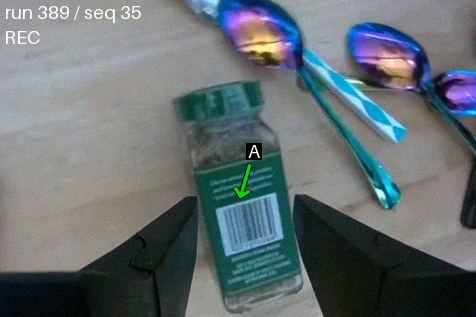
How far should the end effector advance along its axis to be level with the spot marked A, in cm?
2.5 cm
